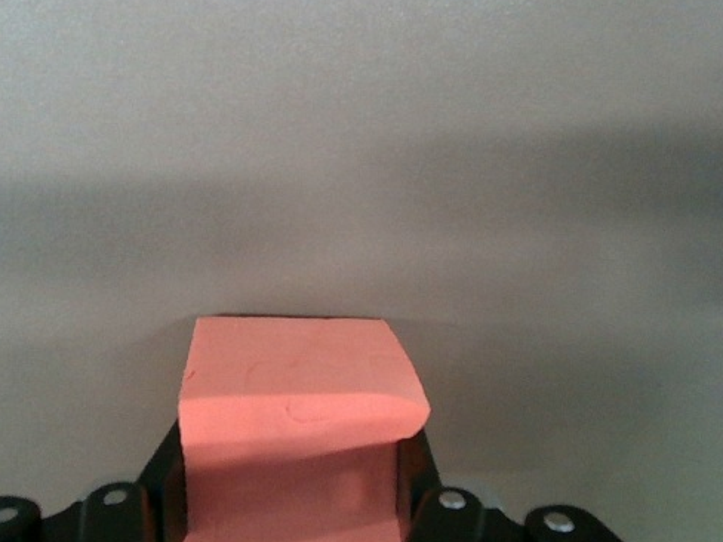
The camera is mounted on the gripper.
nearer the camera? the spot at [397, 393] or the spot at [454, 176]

the spot at [397, 393]

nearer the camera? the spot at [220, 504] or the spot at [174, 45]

the spot at [220, 504]

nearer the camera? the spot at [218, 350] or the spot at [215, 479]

the spot at [215, 479]

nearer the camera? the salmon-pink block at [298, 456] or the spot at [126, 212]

the salmon-pink block at [298, 456]

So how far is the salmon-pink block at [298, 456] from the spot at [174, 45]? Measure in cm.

around 12.0 cm

